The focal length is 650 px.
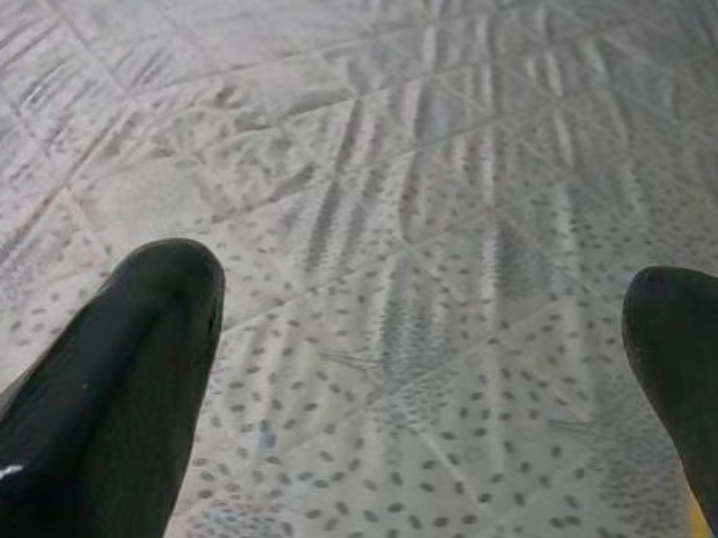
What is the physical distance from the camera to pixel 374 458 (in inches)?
15.54

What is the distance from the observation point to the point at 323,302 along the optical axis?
1.538ft

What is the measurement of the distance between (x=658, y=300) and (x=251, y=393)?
35.0 centimetres

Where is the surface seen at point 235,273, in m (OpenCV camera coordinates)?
(-0.090, 0.003, 0.480)

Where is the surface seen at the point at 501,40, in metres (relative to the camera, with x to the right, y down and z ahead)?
(0.171, -0.272, 0.756)

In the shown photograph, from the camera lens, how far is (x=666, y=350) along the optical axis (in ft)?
0.295

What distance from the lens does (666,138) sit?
0.661 m

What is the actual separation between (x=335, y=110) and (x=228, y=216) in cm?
17.5

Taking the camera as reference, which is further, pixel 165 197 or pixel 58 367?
pixel 165 197

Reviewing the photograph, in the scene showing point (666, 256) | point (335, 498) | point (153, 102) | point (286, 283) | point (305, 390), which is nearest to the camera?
point (335, 498)

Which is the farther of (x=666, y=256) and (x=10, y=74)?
(x=10, y=74)

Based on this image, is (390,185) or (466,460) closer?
(466,460)

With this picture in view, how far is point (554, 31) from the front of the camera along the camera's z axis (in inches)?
31.11

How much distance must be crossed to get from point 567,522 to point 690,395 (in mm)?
332

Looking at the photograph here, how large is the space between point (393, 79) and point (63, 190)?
34.0cm

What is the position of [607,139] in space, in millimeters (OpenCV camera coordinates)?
(253, -132, 645)

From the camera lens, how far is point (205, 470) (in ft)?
1.251

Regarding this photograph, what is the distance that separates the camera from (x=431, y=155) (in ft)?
1.952

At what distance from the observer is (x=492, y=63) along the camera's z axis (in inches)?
28.29

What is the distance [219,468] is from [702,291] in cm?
34.3

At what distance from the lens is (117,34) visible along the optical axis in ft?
2.238

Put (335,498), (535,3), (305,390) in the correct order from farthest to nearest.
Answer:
(535,3) → (305,390) → (335,498)
